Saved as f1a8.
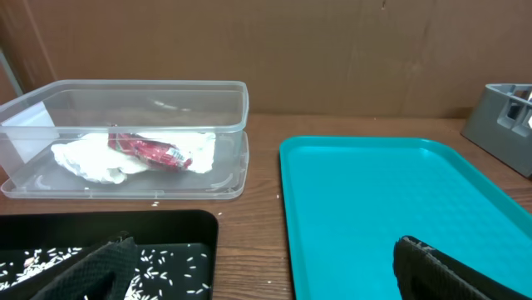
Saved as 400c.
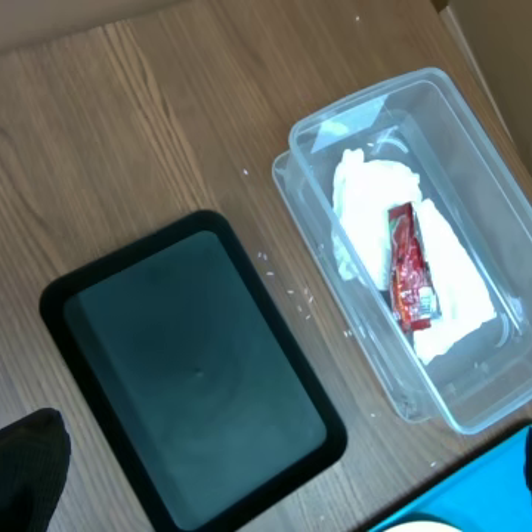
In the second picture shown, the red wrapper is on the right.
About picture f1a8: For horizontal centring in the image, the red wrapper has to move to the right.
